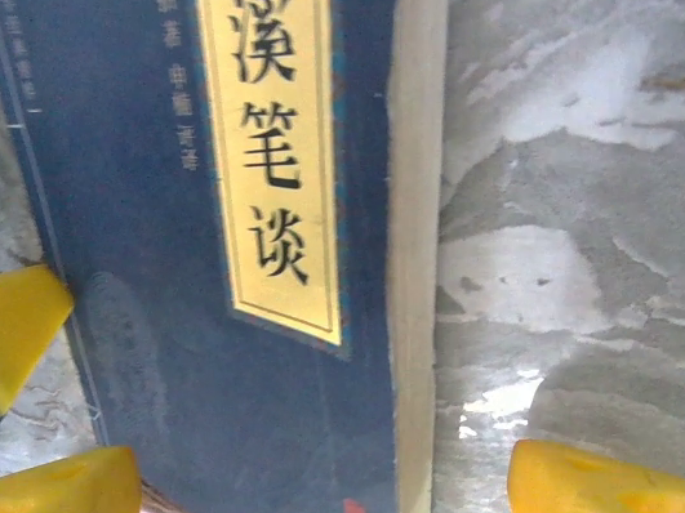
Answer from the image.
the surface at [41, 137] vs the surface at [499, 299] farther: surface at [41, 137]
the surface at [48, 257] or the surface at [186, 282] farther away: surface at [48, 257]
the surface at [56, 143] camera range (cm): 13.3
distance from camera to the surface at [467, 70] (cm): 8.4
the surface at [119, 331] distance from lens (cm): 14.5
